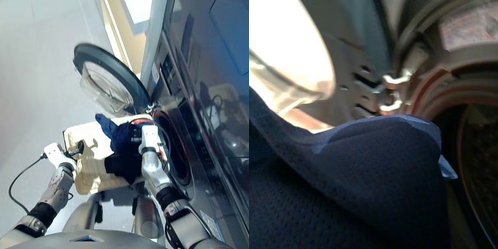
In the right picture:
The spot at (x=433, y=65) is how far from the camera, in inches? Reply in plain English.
In this image, the depth of the spot at (x=433, y=65) is roughly 6.8 inches.
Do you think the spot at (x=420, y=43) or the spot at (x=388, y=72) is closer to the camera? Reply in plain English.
Between the spot at (x=420, y=43) and the spot at (x=388, y=72), the lens is nearest to the spot at (x=420, y=43).
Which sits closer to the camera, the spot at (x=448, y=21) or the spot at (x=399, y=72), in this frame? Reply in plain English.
For the spot at (x=448, y=21) versus the spot at (x=399, y=72), closer to the camera is the spot at (x=448, y=21).
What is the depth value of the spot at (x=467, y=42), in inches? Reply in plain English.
The depth at the spot at (x=467, y=42) is 5.0 inches.
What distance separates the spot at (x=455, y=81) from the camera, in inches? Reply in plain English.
The depth at the spot at (x=455, y=81) is 6.1 inches.
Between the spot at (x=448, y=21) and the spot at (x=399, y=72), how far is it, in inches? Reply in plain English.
Measured in 3D, the distance from the spot at (x=399, y=72) to the spot at (x=448, y=21) is 3.8 inches.
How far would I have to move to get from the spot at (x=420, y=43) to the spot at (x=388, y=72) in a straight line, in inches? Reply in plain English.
Straight-line distance, the spot at (x=420, y=43) to the spot at (x=388, y=72): 2.2 inches.
